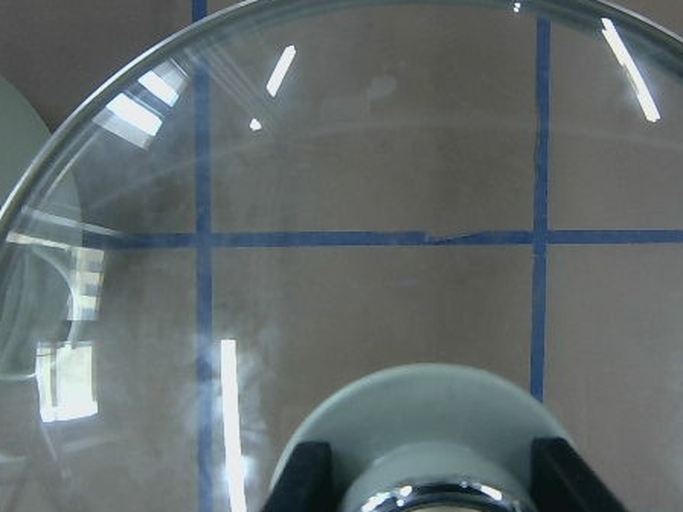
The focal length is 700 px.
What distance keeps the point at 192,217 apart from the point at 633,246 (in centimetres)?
31.0

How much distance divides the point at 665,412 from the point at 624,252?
0.124 m

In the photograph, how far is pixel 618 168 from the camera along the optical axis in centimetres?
49.3

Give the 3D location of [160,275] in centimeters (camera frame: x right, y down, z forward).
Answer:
(-11.4, 1.2, 45.4)

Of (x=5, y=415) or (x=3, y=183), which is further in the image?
(x=3, y=183)

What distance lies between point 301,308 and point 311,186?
0.269 ft

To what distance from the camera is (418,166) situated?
0.474 metres

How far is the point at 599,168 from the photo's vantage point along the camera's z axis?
0.493 m

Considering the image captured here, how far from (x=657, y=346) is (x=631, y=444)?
0.075 m

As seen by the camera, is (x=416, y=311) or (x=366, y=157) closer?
(x=366, y=157)

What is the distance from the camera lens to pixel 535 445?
0.146 meters

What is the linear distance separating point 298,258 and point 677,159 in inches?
10.95

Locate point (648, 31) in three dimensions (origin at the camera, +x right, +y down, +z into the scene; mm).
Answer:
(76, -55, 167)

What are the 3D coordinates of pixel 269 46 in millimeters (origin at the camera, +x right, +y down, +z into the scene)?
(-20, -59, 196)

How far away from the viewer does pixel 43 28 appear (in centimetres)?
46.2

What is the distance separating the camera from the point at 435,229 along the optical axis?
1.620 feet

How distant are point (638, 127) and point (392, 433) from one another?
1.339 feet

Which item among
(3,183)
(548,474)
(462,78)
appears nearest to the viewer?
(548,474)

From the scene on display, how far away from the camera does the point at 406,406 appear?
5.61 inches

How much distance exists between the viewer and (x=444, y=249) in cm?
49.7

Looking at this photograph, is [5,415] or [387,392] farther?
[5,415]

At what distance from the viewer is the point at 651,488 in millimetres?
522

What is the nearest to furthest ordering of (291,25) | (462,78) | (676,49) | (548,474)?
(548,474)
(676,49)
(291,25)
(462,78)
